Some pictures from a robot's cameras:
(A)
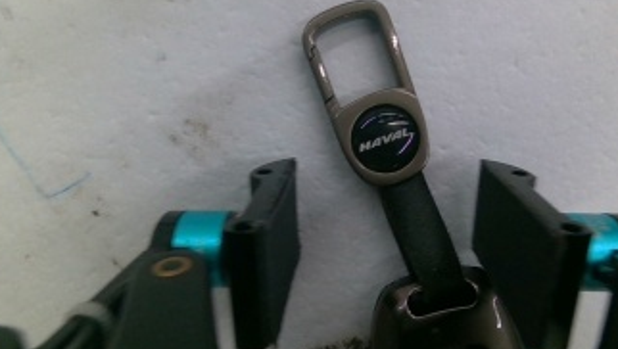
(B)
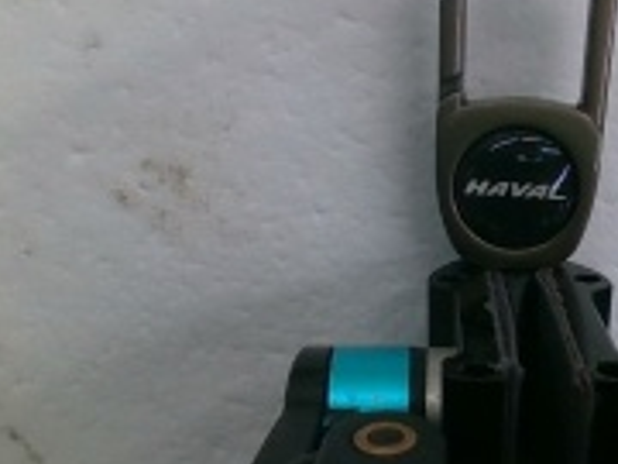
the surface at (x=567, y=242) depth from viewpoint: 0.080 m.
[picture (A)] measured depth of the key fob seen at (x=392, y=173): 0.097 m.
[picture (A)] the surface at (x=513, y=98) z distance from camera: 0.101 m.
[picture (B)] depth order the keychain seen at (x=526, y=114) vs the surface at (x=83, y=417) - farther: The surface at (x=83, y=417).
